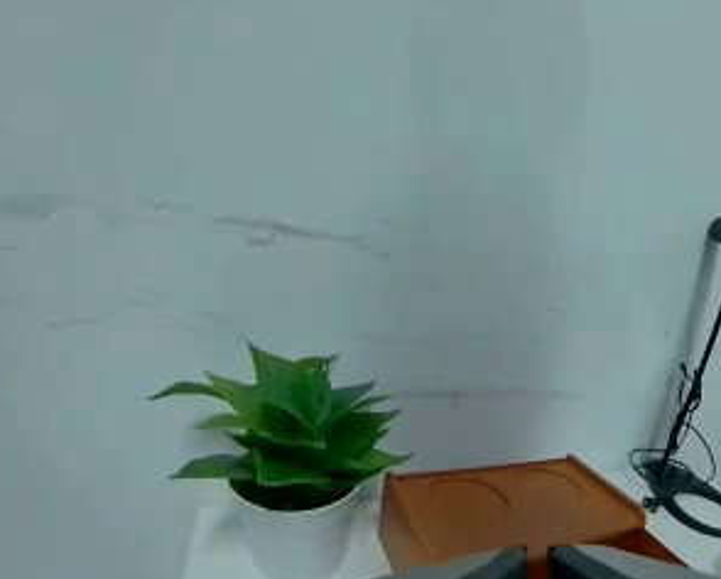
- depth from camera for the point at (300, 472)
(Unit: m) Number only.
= 0.259
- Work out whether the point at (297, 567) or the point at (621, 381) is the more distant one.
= point at (621, 381)
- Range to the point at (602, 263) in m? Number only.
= 0.429
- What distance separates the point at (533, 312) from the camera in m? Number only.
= 0.423
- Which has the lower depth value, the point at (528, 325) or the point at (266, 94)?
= point at (266, 94)
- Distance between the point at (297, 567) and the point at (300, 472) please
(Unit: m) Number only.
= 0.099
